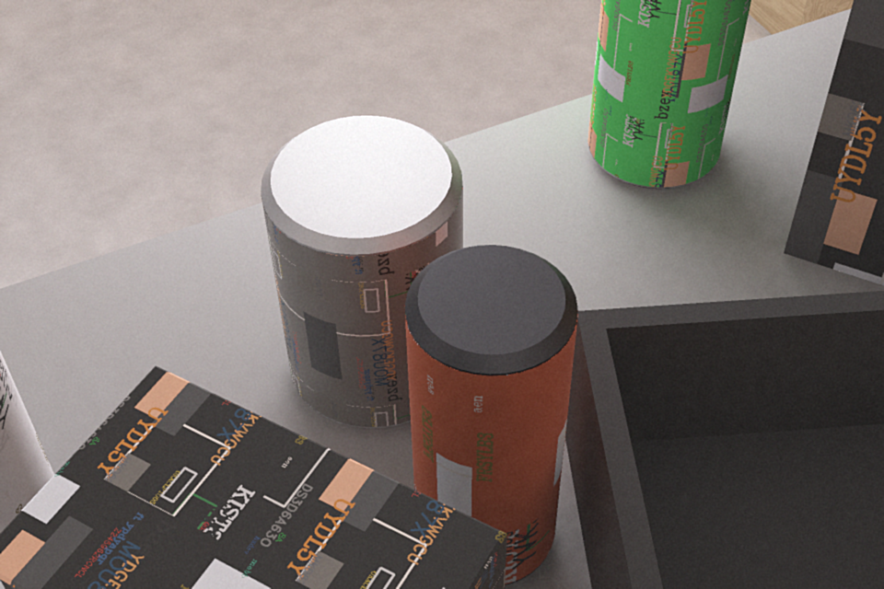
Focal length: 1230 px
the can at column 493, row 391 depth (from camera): 36.5 cm
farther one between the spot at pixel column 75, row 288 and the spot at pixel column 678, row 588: the spot at pixel column 75, row 288
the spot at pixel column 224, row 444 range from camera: 28.7 cm
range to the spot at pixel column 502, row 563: 27.8 cm
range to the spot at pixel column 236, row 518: 27.4 cm
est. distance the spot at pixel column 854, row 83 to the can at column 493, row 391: 22.6 cm
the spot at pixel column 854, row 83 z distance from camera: 49.1 cm
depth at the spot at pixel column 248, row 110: 209.7 cm
